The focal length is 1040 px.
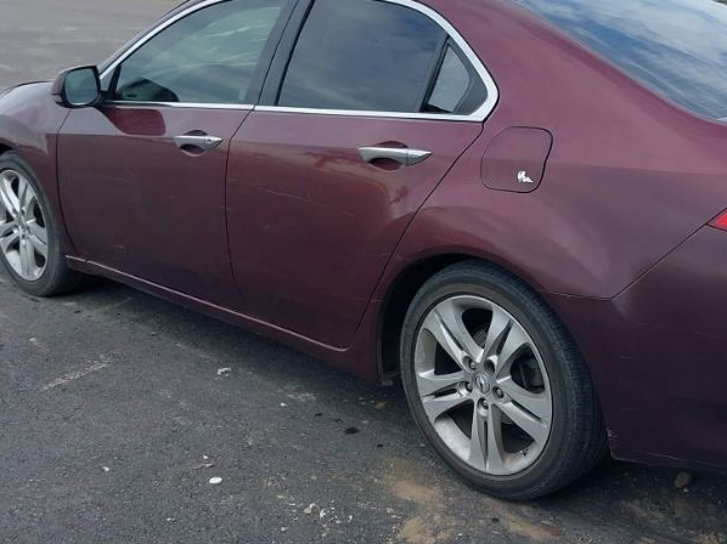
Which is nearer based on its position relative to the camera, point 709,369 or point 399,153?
point 709,369

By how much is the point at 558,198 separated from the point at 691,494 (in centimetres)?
113

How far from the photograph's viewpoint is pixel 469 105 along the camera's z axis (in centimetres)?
324

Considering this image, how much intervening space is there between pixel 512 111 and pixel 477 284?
0.54 metres

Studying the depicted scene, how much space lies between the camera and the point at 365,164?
3.46 metres

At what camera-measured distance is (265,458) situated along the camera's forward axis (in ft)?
12.1

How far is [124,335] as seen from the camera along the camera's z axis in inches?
192

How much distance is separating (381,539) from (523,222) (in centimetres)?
105

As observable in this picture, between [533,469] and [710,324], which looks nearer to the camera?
[710,324]

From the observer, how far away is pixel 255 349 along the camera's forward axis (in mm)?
4664

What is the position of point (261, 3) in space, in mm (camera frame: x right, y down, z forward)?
(-402, -1071, 4119)

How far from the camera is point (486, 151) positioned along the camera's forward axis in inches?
123

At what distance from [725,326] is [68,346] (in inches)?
122

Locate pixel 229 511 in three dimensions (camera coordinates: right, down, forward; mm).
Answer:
(-417, 753, 3370)

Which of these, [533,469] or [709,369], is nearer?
[709,369]

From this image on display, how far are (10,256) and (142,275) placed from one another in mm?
1254

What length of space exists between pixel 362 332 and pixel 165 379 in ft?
3.69

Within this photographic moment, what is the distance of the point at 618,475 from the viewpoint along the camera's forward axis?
11.3ft

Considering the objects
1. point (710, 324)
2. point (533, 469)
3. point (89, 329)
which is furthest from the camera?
point (89, 329)

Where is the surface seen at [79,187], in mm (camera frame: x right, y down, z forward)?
(-1272, -386, 4805)

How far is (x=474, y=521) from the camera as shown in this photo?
325 cm

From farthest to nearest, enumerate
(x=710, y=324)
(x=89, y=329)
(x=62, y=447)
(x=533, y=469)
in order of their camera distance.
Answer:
1. (x=89, y=329)
2. (x=62, y=447)
3. (x=533, y=469)
4. (x=710, y=324)

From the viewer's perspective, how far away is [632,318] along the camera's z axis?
2769 millimetres
